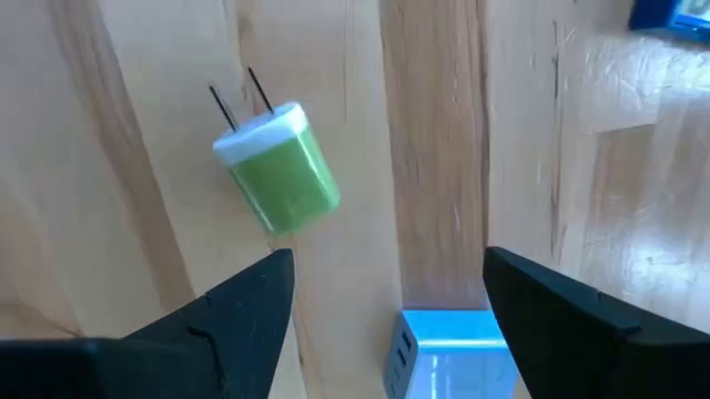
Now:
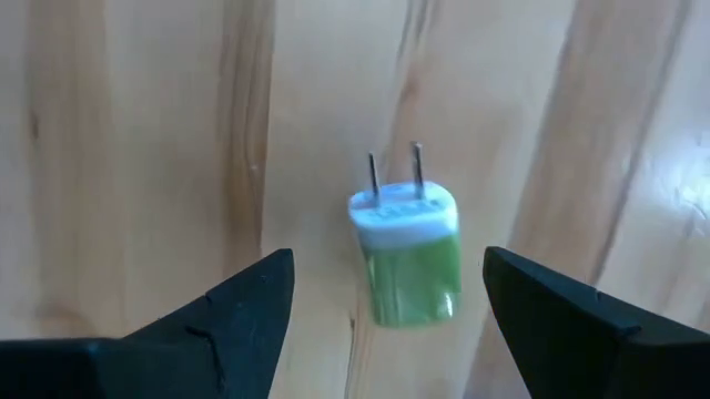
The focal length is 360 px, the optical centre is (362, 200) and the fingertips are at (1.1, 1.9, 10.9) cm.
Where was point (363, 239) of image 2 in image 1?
[223, 160]
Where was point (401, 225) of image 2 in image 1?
[250, 138]
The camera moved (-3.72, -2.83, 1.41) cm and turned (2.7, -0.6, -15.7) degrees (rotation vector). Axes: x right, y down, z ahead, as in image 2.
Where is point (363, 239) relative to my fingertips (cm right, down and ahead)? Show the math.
Match in image 1: (223, 160)
Lens distortion: small
With the camera's turn undone = (223, 160) rotated by (-2.7, 0.6, 15.7) degrees = (242, 142)
Shift in x = 242 - 363 = -121 px
Pixels from centre = 242 - 362 = -120 px
Depth = (focal length * move right - pixels from centre * move ahead) / shift = (360 * (-3.72) - (-120) * 1.41) / (-121) = (-1339.2 - (-169.2)) / (-121) = -1170 / (-121) = 9.7 cm
Right of the camera = (x - centre x) * depth / focal length = (363 - 362) * 9.7 / 360 = 0.0 cm
Down from the camera = (y - centre y) * depth / focal length = (239 - 200) * 9.7 / 360 = 1.1 cm
From the fingertips = (right, down, depth) - fingertips = (0.0, 1.1, 9.7) - (1.1, 1.9, 10.9) = (-1.1, -0.8, -1.2) cm
Between the fingers? maybe
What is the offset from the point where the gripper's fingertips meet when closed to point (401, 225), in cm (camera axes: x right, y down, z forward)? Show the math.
Match in image 1: (250, 138)
Lens distortion: small
With the camera's turn undone = (250, 138) rotated by (-2.7, 0.6, 15.7) degrees = (273, 128)
Shift in x = 273 - 401 = -128 px
Pixels from centre = 273 - 362 = -89 px
Depth = (focal length * move right - pixels from centre * move ahead) / shift = (360 * (-3.72) - (-89) * 1.41) / (-128) = (-1339.2 - (-125.49)) / (-128) = -1213.71 / (-128) = 9.5 cm
Right of the camera = (x - centre x) * depth / focal length = (401 - 362) * 9.5 / 360 = 1.0 cm
Down from the camera = (y - centre y) * depth / focal length = (225 - 200) * 9.5 / 360 = 0.7 cm
From the fingertips = (right, down, depth) - fingertips = (1.0, 0.7, 9.5) - (1.1, 1.9, 10.9) = (-0.1, -1.2, -1.4) cm
Between the fingers? maybe
